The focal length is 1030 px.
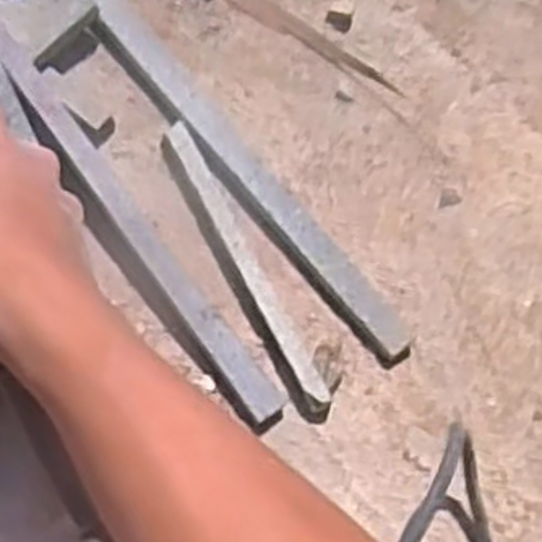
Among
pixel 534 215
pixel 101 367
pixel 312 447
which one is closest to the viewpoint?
pixel 101 367

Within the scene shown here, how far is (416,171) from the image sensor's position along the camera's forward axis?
61.5cm

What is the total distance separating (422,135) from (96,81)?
0.196m

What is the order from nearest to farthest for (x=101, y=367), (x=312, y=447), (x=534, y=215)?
(x=101, y=367), (x=312, y=447), (x=534, y=215)

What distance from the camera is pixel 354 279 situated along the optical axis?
571 millimetres

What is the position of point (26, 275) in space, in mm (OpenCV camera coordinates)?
(-78, 1, 324)

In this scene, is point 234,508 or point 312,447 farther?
point 312,447

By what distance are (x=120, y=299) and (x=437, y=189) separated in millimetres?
193

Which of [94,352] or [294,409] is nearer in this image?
[94,352]

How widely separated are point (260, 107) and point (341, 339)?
0.152 m

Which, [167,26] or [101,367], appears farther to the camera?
[167,26]

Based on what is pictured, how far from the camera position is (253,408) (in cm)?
54.3

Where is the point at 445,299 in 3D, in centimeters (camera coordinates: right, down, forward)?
(9.6, 1.6, 58.5)

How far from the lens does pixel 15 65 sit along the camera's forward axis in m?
0.583

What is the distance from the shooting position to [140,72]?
23.99 inches

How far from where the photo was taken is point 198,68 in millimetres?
629

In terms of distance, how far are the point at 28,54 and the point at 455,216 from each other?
10.38 inches

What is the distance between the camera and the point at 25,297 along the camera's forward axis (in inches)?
12.45

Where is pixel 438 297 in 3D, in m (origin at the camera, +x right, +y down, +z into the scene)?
(0.092, 0.015, 0.585)

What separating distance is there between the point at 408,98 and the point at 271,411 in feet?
0.693

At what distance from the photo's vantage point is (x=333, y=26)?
25.46 inches

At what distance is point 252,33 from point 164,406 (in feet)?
1.297

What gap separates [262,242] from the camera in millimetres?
584
